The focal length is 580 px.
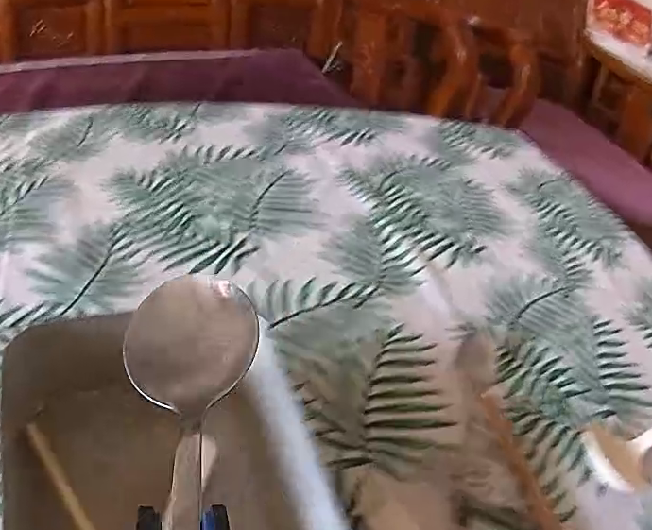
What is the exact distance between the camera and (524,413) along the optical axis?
345 millimetres

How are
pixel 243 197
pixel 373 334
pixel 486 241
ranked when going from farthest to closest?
pixel 486 241 → pixel 243 197 → pixel 373 334

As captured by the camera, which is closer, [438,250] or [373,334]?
[373,334]

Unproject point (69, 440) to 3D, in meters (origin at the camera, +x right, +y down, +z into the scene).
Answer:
(-0.120, 0.082, 0.246)

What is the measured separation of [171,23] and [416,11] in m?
0.532

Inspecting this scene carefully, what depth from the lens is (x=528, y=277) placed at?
1.571ft

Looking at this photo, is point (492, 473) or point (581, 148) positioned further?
point (581, 148)

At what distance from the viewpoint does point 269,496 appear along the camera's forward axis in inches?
9.79

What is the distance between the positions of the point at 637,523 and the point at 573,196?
0.458 m

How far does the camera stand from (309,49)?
1253 mm

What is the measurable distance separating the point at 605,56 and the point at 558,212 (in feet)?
3.674

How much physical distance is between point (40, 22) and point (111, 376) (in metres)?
1.045

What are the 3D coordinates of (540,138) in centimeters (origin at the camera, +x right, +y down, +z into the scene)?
(44.3, -26.8, 111.6)

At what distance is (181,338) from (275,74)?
3.395ft

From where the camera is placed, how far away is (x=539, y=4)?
1435 millimetres

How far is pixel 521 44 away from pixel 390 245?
58.7 centimetres

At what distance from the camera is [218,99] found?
0.954m

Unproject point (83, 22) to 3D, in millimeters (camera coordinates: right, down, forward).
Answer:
(-460, -525, 1058)

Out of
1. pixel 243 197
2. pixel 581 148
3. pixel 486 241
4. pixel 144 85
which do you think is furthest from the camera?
pixel 581 148

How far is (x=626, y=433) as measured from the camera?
0.356 m

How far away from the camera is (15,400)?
8.61 inches

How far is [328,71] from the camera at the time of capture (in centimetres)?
116.2

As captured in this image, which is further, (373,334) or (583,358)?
(583,358)
